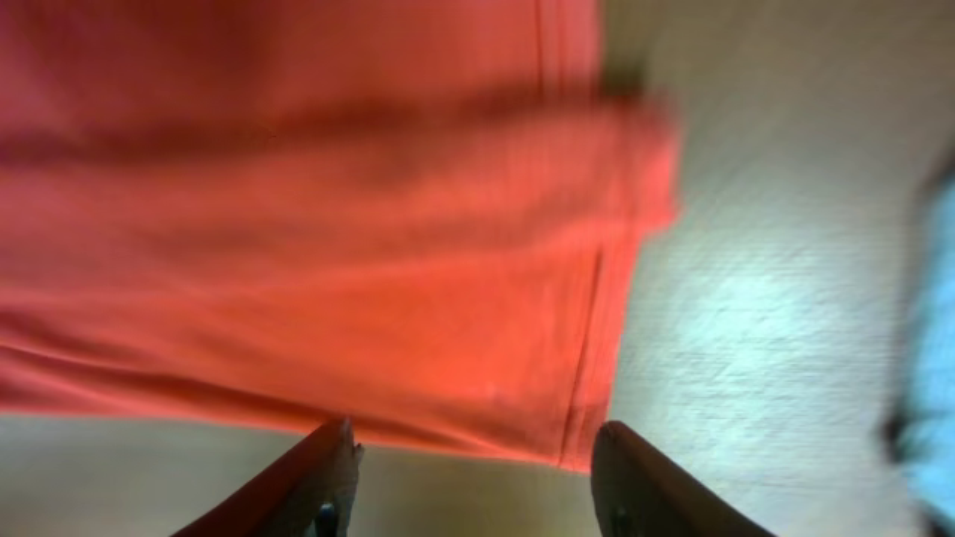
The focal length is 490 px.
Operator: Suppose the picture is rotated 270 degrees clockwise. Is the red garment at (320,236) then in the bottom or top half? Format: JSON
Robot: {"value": "bottom"}
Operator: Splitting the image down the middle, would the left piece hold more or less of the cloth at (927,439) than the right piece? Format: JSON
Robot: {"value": "less"}
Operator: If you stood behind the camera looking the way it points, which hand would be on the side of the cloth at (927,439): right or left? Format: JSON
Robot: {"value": "right"}
